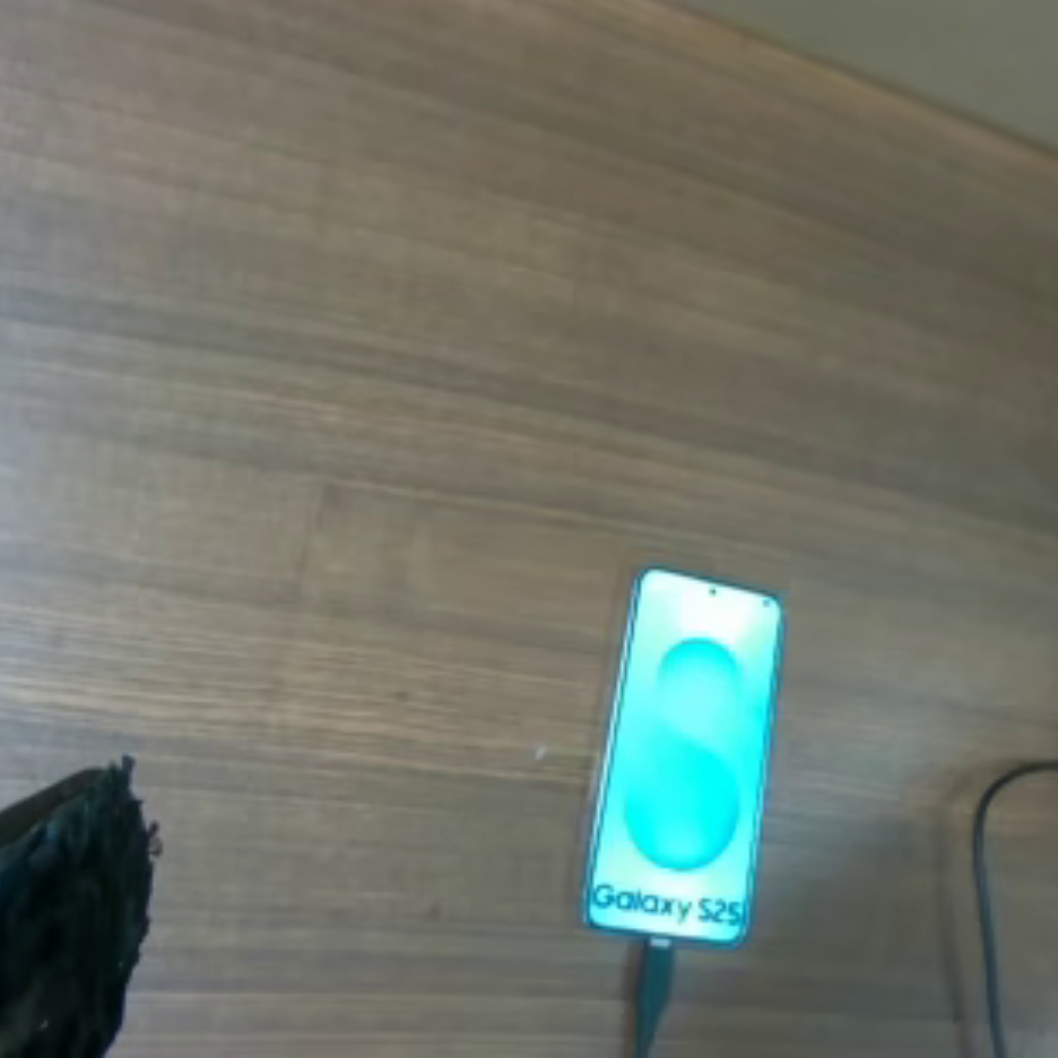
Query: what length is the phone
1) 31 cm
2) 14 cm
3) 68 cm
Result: 2) 14 cm
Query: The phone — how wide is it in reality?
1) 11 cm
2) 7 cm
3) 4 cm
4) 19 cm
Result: 2) 7 cm
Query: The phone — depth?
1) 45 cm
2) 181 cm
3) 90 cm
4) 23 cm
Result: 1) 45 cm
